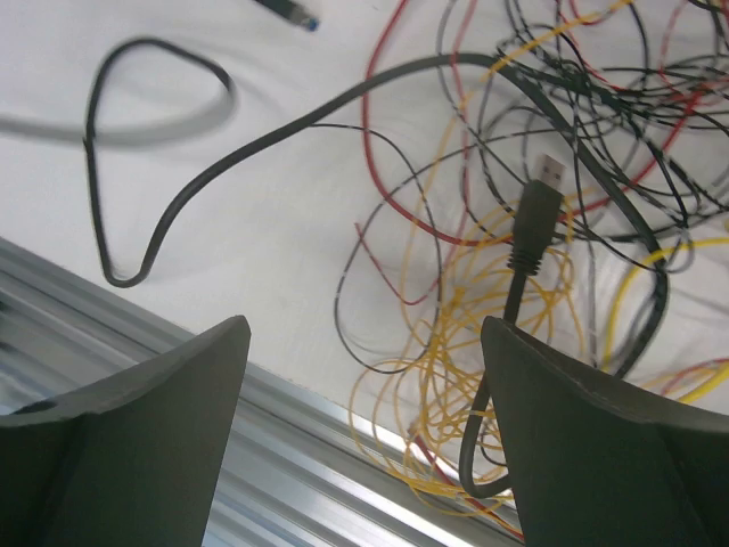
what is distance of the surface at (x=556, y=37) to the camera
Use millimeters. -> 239mm.
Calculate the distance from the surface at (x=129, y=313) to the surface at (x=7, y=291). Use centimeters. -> 11.9cm.
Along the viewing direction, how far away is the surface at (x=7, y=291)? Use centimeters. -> 34.9cm.
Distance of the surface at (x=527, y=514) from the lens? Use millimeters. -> 109mm.
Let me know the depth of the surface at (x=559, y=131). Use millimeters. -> 235mm.
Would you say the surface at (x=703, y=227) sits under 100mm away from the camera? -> No.
